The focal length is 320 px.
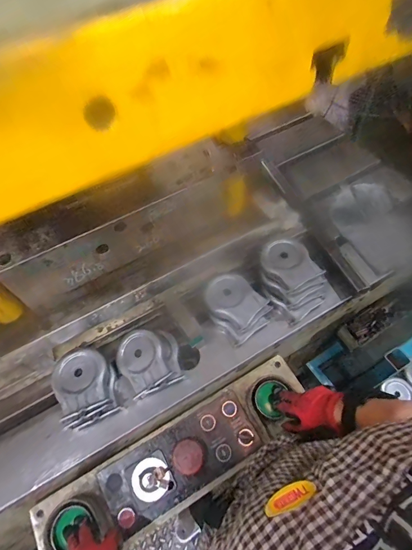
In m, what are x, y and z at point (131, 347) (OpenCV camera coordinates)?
(-0.147, 0.144, 0.640)

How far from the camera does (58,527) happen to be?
21.64 inches

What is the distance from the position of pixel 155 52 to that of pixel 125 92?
0.03 meters

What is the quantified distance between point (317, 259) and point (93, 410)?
57.1 centimetres

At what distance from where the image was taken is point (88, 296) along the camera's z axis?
1.914 ft

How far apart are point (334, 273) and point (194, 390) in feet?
1.32

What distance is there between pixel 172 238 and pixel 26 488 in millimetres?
504

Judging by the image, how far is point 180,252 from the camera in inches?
25.46

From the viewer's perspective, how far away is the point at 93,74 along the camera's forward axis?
211mm

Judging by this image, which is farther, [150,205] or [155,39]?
[150,205]

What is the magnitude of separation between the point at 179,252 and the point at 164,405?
29.6 cm

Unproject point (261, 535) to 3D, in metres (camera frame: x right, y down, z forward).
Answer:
(0.044, 0.206, 0.258)

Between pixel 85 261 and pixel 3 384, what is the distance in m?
0.31

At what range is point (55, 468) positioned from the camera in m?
0.58

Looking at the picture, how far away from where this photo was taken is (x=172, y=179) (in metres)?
0.56

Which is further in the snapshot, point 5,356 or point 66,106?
point 5,356

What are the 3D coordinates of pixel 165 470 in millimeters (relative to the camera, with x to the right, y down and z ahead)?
(-75, 364, 606)

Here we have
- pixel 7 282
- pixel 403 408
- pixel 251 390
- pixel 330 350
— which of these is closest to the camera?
pixel 403 408

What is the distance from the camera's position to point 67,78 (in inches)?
8.09

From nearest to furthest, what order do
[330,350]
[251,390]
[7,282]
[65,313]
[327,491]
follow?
[327,491], [7,282], [65,313], [251,390], [330,350]

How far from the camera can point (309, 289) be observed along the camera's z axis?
64.8 centimetres

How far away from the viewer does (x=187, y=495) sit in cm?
58.1

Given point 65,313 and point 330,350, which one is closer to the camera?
point 65,313
